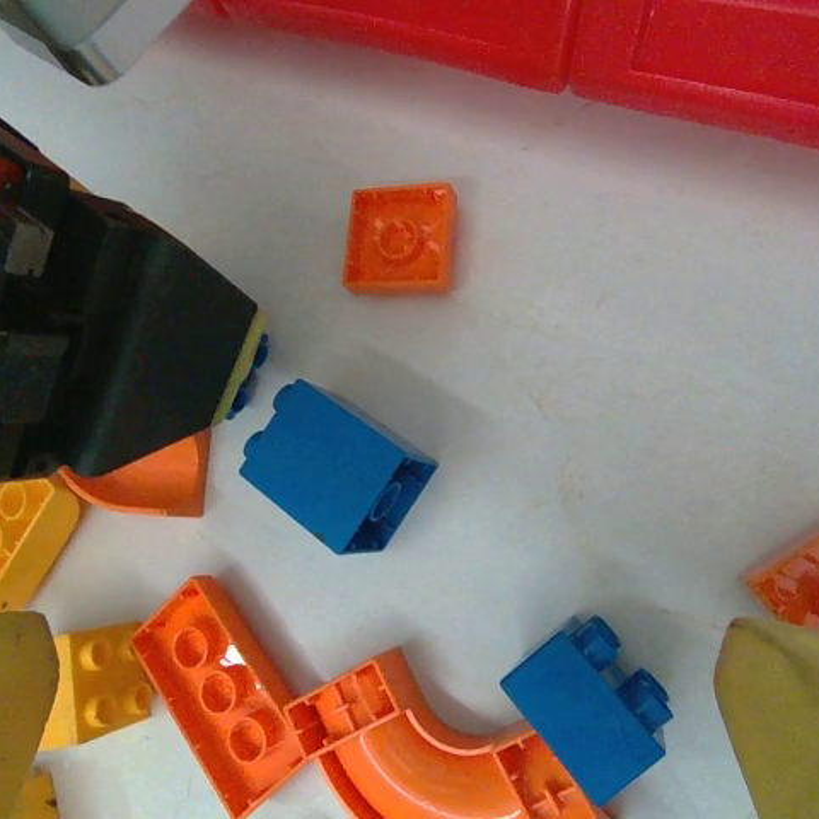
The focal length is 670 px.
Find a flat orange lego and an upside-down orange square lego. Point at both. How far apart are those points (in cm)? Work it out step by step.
Flat orange lego: pixel (210, 683), depth: about 20.1 cm
Upside-down orange square lego: pixel (400, 236), depth: about 20.8 cm
Offset in the image plane: about 14.8 cm
Depth offset = 20.8 - 20.1 = 0.7 cm
Total distance = sqrt(offset in the image plane^2 + depth offset^2) = sqrt(14.8^2 + 0.7^2) = 14.8 cm
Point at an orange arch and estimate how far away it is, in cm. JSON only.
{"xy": [424, 760], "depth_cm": 17.3}
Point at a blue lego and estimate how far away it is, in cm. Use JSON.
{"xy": [586, 708], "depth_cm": 14.4}
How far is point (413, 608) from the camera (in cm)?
19.3
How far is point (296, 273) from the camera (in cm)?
22.7
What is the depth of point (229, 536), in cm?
21.8
